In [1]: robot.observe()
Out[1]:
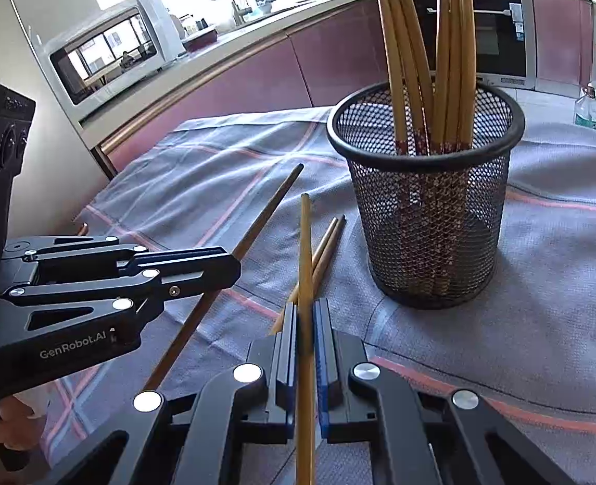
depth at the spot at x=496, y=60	1.584 m
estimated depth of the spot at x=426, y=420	0.064 m
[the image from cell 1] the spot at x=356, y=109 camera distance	0.153 m
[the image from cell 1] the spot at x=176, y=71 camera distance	0.635 m
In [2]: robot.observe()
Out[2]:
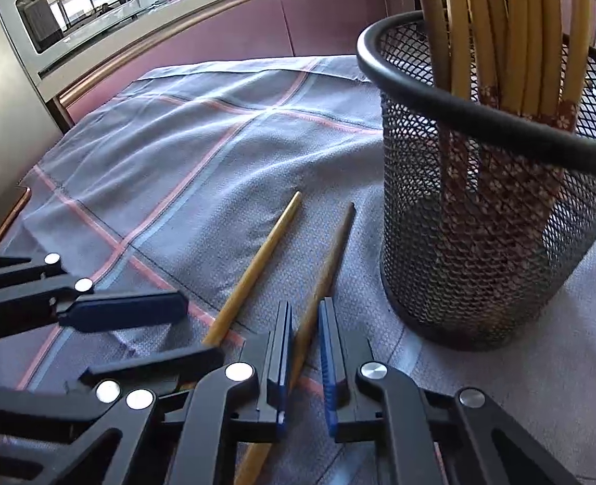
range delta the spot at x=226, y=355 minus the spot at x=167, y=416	0.057 m
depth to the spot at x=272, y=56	0.850 m
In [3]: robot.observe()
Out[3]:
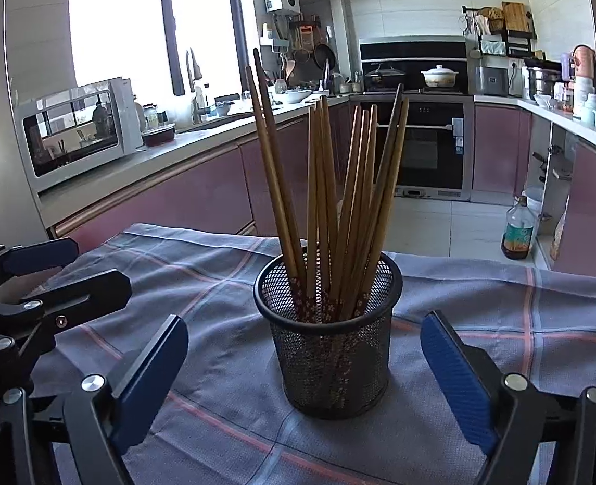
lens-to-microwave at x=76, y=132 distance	0.689 m
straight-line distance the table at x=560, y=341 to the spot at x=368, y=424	0.179 m
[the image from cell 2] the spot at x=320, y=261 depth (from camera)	0.144 m
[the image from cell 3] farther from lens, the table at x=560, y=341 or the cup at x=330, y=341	the table
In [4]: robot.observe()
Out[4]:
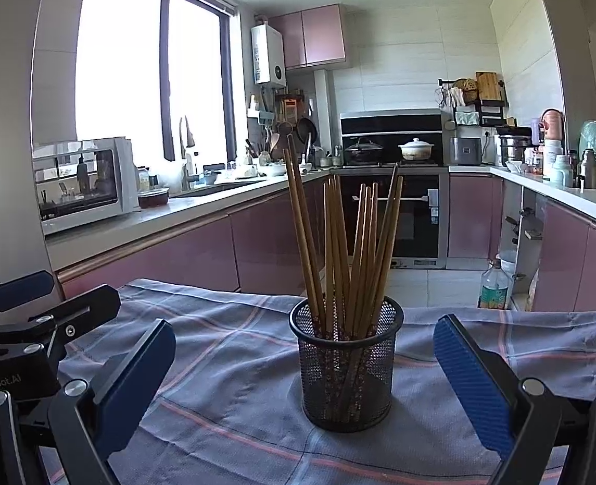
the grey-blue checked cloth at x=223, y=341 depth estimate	0.377 m
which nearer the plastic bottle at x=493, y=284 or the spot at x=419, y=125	the plastic bottle at x=493, y=284
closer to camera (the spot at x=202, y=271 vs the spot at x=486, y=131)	the spot at x=202, y=271
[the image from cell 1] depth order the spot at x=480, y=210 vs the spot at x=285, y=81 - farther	the spot at x=285, y=81
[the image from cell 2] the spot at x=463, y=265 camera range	0.078 m
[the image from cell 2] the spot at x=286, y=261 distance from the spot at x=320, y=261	0.016 m
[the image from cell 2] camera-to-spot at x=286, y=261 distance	0.148 m
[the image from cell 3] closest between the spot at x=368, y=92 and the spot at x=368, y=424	the spot at x=368, y=424
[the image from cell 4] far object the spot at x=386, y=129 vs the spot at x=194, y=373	the spot at x=386, y=129
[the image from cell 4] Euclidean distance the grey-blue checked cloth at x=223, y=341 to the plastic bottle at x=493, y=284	1.634 m
